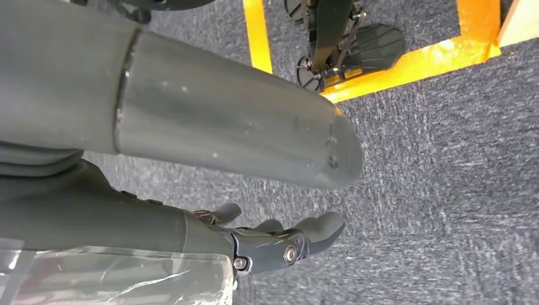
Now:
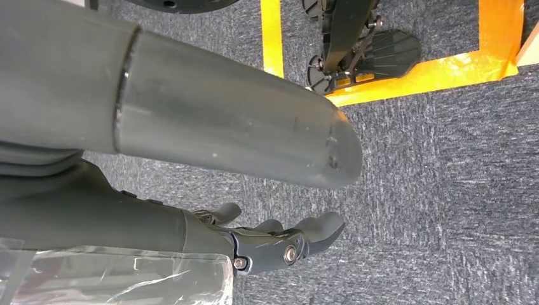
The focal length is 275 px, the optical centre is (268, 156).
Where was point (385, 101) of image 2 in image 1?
[375, 94]
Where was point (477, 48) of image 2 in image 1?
[458, 34]
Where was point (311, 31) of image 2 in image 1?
[296, 34]
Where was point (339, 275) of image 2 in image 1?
[347, 273]
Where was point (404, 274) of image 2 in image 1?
[413, 265]
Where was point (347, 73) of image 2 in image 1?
[335, 70]
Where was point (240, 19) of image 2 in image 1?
[226, 29]
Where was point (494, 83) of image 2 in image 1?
[479, 65]
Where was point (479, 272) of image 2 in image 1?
[487, 254]
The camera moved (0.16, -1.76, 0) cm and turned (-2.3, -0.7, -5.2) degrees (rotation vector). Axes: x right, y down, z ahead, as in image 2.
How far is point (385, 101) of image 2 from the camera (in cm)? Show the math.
Same point in image 1: (375, 94)
Lens distortion: small
Corrected for the turn = (375, 94) rotated by (2.3, 0.7, 5.2) degrees = (386, 92)
Shift in y = 92 - 101 = -9 px, too small to triangulate
Estimated depth: about 55.2 cm
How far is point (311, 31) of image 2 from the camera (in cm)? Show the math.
Same point in image 1: (296, 34)
Lens distortion: small
Corrected for the turn = (296, 34) rotated by (2.3, 0.7, 5.2) degrees = (312, 24)
Shift in y = 24 - 31 = -7 px, too small to triangulate
Estimated depth: about 64.4 cm
